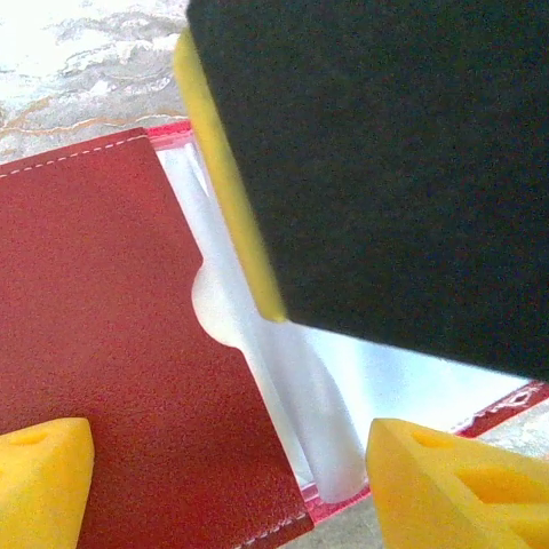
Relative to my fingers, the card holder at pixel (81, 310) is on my left.
